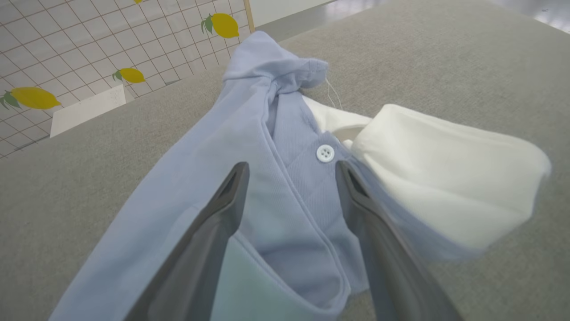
Guess how far the point at [370, 213] is from the lens. (Unit: centimeters) Roughly is fine.
8
Distance of the point at [370, 213] relative to the point at [68, 278]? (Unit: centimeters) Roughly is fine.
21
How much farther into the scene does the point at [430, 88] lie than the point at [389, 157]? (Unit: centimeters) Roughly is fine.
10
What is the distance between the camera and the point at [167, 146]? (Unit: centimeters) Roughly is fine.
21
Which would the camera see as farther away: the point at [68, 278] or the point at [285, 206]?
point at [68, 278]
